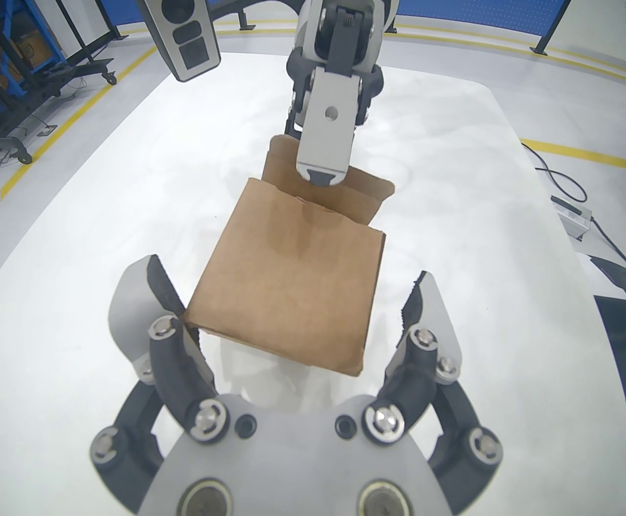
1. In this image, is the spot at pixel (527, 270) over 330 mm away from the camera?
nope
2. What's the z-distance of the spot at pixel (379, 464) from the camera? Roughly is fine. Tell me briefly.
Depth: 52 mm.
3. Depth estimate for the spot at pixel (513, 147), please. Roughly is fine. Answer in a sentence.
The spot at pixel (513, 147) sits about 318 mm away.
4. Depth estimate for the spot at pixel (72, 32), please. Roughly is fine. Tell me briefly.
Depth: 1903 mm.
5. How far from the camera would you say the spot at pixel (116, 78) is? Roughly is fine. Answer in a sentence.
I'd say 1763 mm.
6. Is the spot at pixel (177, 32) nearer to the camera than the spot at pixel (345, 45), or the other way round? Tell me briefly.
the spot at pixel (345, 45)
